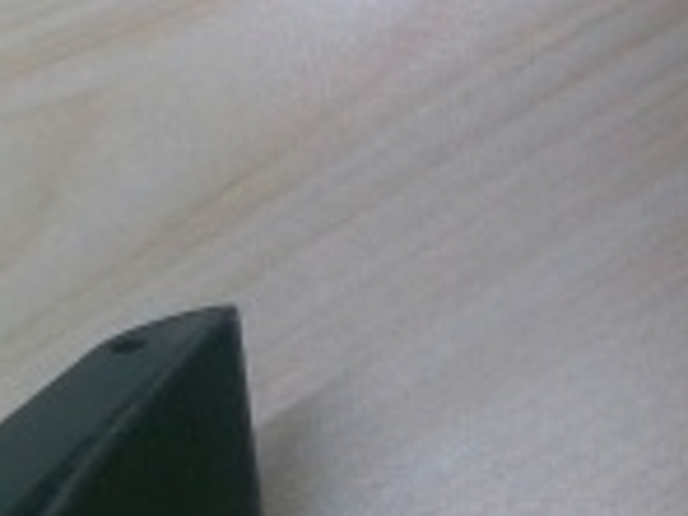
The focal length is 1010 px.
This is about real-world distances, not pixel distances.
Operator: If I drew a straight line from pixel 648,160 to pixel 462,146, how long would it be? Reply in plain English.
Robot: The segment joining pixel 648,160 and pixel 462,146 has a length of 0.026 m.
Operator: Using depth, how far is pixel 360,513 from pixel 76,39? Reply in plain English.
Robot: The estimated distance from pixel 76,39 to pixel 360,513 is 0.085 m.
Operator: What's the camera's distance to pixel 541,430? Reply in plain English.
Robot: The camera sees pixel 541,430 at a depth of 0.123 m.
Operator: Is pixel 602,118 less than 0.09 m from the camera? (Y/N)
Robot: N
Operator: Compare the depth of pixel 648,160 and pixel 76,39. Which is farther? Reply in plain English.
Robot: Of pixel 648,160 and pixel 76,39, the more distant from the viewpoint is pixel 76,39.
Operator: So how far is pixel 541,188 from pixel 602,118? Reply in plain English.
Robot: The direct distance between pixel 541,188 and pixel 602,118 works out to 0.014 m.
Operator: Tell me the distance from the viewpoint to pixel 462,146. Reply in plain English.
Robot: Pixel 462,146 has a depth from the camera of 0.143 m.
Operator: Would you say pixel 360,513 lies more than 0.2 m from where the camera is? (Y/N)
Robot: N
